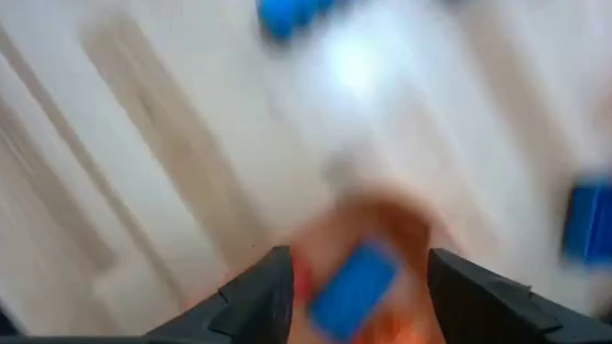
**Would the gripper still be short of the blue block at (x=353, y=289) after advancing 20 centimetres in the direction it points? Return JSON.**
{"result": false}

